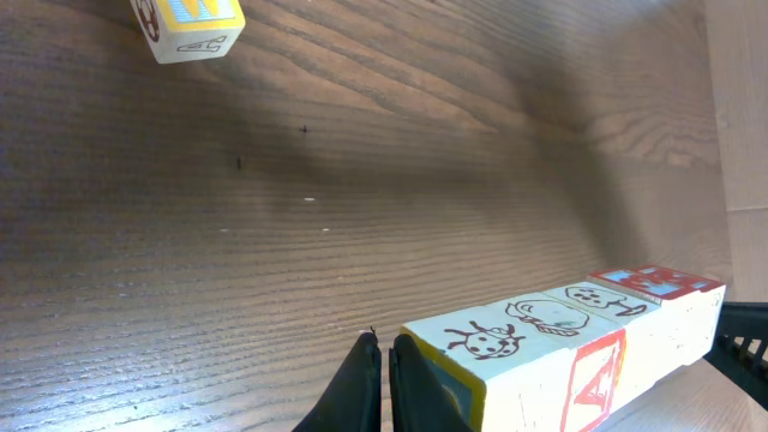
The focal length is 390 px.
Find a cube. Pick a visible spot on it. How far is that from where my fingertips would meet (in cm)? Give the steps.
Where the fingertips would meet: at (383, 355), depth ≈ 9.5 cm
Cube: at (186, 24), depth ≈ 14.3 cm
Ahead = object depth - fingertip depth = 14.3 - 9.5 = 4.8 cm
Right of the fingertips ≈ -7.3 cm
Down from the fingertips ≈ -10.5 cm
Straight-line distance = √(ahead² + right² + down²) = √(4.8² + (-7.3)² + (-10.5)²) = 13.7 cm
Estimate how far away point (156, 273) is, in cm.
15.6
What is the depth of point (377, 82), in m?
0.232
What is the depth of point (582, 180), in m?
0.380
